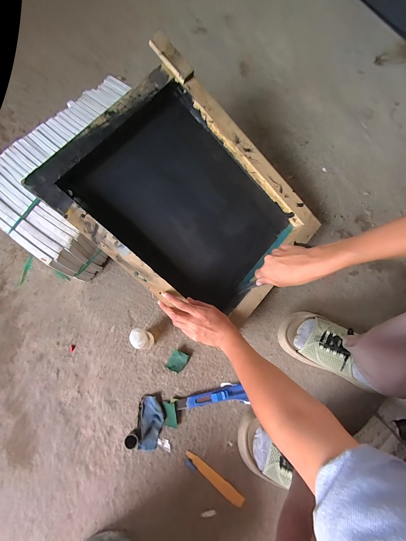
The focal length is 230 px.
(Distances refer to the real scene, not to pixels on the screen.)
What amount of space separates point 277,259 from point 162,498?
485 mm

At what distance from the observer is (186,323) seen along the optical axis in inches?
17.46

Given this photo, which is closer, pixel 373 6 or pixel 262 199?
pixel 262 199

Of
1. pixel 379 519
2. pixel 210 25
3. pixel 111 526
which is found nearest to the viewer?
pixel 379 519

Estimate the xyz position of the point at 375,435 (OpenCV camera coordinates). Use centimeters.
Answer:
(30.8, 29.4, 41.4)

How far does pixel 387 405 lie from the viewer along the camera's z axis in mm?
457

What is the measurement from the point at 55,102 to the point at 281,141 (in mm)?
734

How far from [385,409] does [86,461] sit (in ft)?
1.93

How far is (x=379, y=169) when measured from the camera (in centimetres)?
66.6

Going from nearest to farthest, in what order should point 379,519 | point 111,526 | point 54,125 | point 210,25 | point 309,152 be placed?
point 379,519 < point 111,526 < point 54,125 < point 309,152 < point 210,25

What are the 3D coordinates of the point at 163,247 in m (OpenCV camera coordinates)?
(-0.084, -0.049, 0.489)

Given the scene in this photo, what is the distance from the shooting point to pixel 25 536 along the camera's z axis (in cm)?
41.0

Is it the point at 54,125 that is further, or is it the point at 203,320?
the point at 54,125

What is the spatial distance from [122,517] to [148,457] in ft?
0.32

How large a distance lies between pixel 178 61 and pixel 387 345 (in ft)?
2.01

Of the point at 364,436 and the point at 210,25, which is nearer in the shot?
the point at 364,436

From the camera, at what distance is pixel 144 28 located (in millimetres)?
773

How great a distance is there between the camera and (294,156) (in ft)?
2.21

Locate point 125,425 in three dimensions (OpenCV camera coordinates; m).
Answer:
(-0.154, 0.309, 0.462)

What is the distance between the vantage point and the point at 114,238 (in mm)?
424

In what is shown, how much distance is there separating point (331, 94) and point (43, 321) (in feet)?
3.45

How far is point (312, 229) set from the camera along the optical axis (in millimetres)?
539

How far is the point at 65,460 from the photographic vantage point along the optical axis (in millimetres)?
441
